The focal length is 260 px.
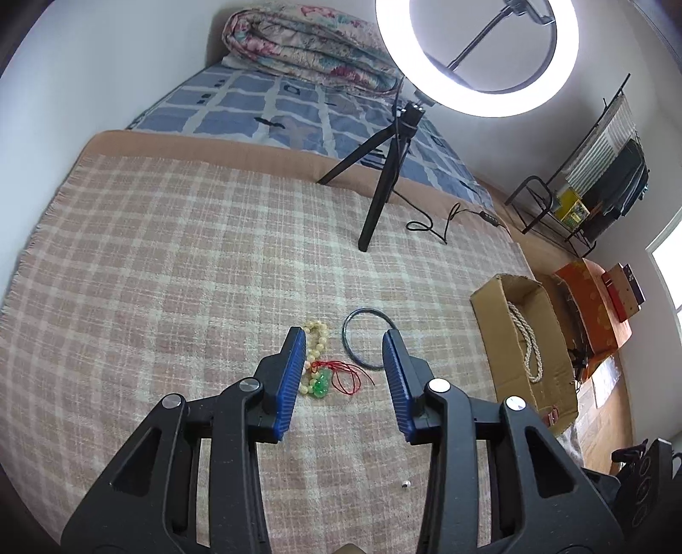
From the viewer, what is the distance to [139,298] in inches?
7.74

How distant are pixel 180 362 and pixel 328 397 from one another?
0.451ft

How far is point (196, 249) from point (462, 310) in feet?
1.188

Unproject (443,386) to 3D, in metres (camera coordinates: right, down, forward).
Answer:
(0.033, 0.038, 0.074)

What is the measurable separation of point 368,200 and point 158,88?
23.88 inches

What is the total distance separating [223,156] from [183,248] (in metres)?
0.186

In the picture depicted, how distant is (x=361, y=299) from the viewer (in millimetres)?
302

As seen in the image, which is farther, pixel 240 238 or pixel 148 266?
pixel 240 238

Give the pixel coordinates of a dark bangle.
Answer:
(366, 337)

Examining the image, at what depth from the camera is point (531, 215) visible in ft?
6.232

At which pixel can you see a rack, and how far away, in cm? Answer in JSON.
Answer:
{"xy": [547, 201], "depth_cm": 144.7}

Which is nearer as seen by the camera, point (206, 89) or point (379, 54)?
point (206, 89)

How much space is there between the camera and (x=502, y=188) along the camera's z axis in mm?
1899

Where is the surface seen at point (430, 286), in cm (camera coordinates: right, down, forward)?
(12.6, 2.5, 36.0)

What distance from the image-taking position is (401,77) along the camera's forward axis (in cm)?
81.0

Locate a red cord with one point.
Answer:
(335, 365)

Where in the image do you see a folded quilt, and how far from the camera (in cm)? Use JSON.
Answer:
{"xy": [307, 47], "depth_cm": 68.2}

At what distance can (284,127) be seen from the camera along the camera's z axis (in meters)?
0.494

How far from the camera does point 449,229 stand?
472 mm

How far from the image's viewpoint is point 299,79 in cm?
77.9

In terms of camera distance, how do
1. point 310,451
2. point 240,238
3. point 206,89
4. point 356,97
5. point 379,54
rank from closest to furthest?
point 310,451 → point 240,238 → point 206,89 → point 379,54 → point 356,97

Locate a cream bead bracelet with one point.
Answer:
[315,341]
